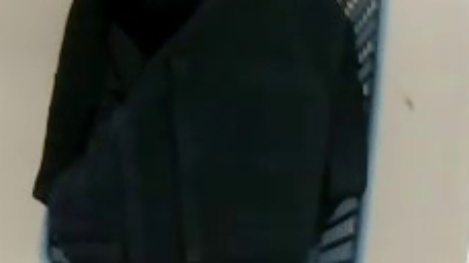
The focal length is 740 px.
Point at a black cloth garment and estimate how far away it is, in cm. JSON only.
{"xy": [204, 143], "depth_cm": 44.9}
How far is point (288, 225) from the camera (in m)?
0.46
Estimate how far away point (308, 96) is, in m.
0.47
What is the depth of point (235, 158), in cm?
45.2
